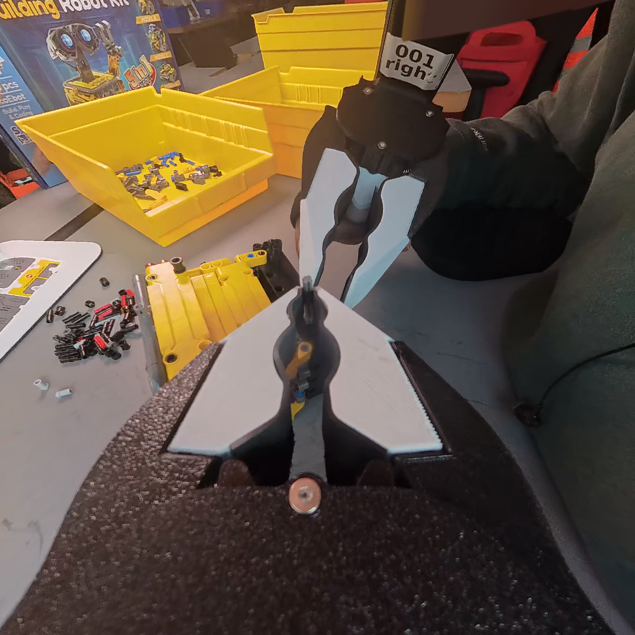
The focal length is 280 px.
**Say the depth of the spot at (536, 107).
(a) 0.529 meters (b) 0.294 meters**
b

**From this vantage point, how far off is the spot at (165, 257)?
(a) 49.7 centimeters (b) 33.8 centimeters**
b

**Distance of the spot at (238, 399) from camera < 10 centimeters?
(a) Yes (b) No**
a

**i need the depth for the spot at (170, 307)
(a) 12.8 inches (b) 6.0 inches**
b

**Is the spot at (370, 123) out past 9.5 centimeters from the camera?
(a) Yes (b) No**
a

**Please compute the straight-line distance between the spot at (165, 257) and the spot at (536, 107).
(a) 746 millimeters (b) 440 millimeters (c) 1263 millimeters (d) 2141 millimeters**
b

